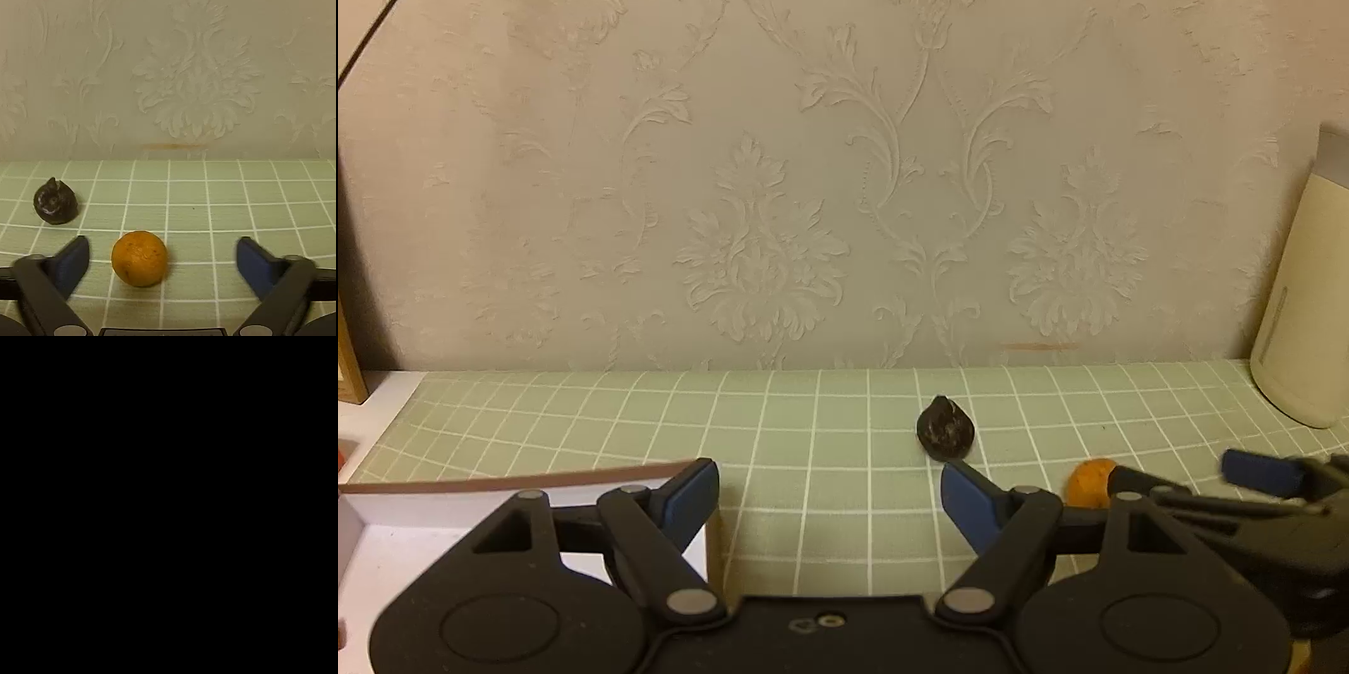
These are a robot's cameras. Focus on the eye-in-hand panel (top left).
What gripper opening do I need for the orange fruit at [139, 257], in cm? Approximately 4.0 cm
Which lies at the greater depth: the green grid mat at [249, 195] or the orange fruit at [139, 257]? The green grid mat
